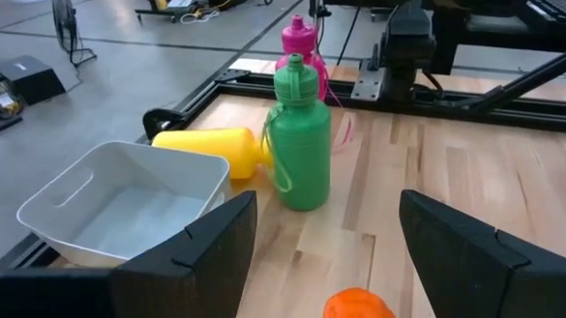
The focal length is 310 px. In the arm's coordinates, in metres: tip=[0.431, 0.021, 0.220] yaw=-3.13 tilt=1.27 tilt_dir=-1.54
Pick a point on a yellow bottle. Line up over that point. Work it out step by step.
Yellow bottle: at (231, 143)
Spot straight below the gripper: below the picture
Gap right in the picture: about -0.115 m
Gap up in the picture: about 0.266 m
Picture right, in the arm's axes = (cos(yaw), sin(yaw)) = (cos(-3.13), sin(-3.13)) = (-1.000, -0.012)
Picture up, in the arm's axes = (-sin(yaw), cos(yaw)) = (0.012, -1.000)
Move = gap right * picture right + gap up * picture up = -0.115 * (-1.000, -0.012) + 0.266 * (0.012, -1.000) = (0.118, -0.265) m
Target = tip + move = (0.431, 0.021) + (0.118, -0.265) = (0.549, -0.244) m
Length of the move = sqrt(0.118^2 + (-0.265)^2) = 0.290 m
Lined up already (within 0.02 m)? 0.290 >= 0.02, so no
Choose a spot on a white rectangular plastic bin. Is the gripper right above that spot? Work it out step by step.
White rectangular plastic bin: at (136, 190)
Spot straight below the gripper: below the picture
Gap right in the picture: about -0.255 m
Gap up in the picture: about 0.237 m
Picture right, in the arm's axes = (cos(yaw), sin(yaw)) = (cos(-3.13), sin(-3.13)) = (-1.000, -0.012)
Picture up, in the arm's axes = (-sin(yaw), cos(yaw)) = (0.012, -1.000)
Move = gap right * picture right + gap up * picture up = -0.255 * (-1.000, -0.012) + 0.237 * (0.012, -1.000) = (0.258, -0.234) m
Target = tip + move = (0.431, 0.021) + (0.258, -0.234) = (0.689, -0.213) m
Length of the move = sqrt(0.258^2 + (-0.234)^2) = 0.348 m
Lined up (within 0.02 m)? 0.348 >= 0.02, so no
